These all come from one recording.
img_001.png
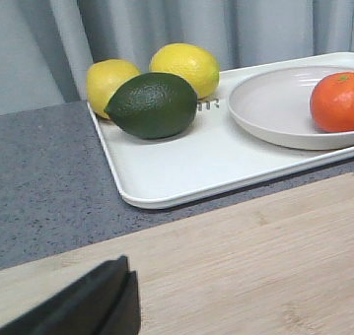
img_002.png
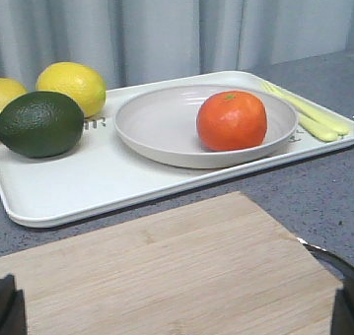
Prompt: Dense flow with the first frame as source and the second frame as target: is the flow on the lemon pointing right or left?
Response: left

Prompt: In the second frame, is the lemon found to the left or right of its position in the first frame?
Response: left

